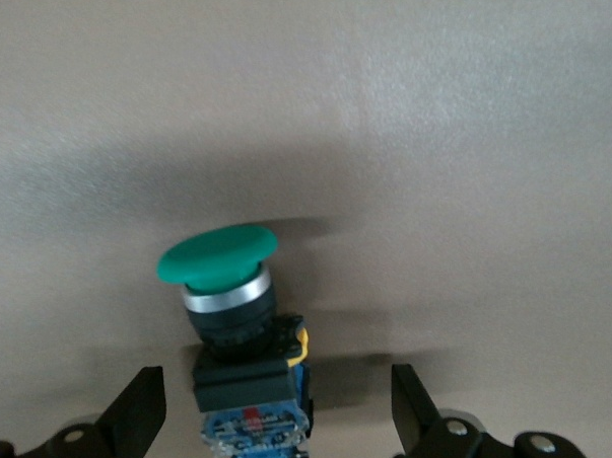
From the camera, how far is the spot at <142, 311>? Use cm. Answer in JSON.
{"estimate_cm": 15.0}
Give me the depth of the spot at <365, 152>. Use cm. Answer in JSON.
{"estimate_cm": 13.4}
what depth is the spot at <13, 55> at
Use cm. Answer in JSON.
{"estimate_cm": 13.2}
Do you think the spot at <560, 168> or the spot at <478, 408> is closer to the camera? Answer in JSON.
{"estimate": "spot at <560, 168>"}
How far does the spot at <406, 422> lie from the point of view of this shot? Use cm. Answer in JSON.
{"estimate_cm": 12.7}
